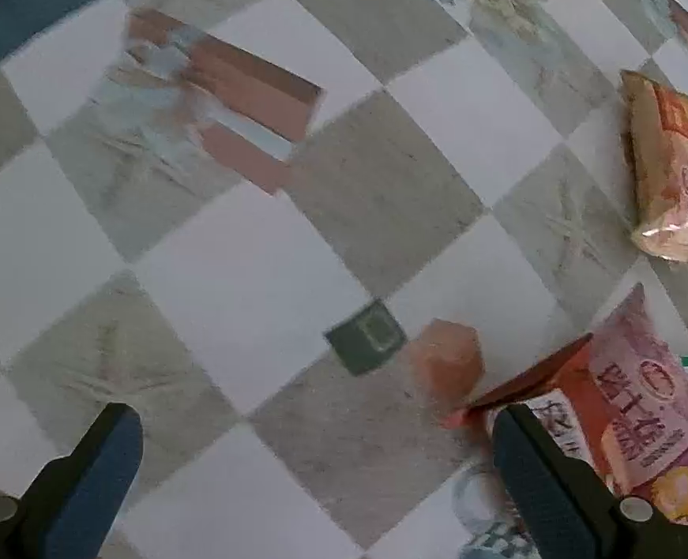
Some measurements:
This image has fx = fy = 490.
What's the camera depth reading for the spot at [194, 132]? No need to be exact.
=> The depth is 17 cm.
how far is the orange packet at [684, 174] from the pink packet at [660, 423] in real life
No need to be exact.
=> Straight line: 11 cm.
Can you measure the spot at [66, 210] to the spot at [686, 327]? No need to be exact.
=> About 29 cm.
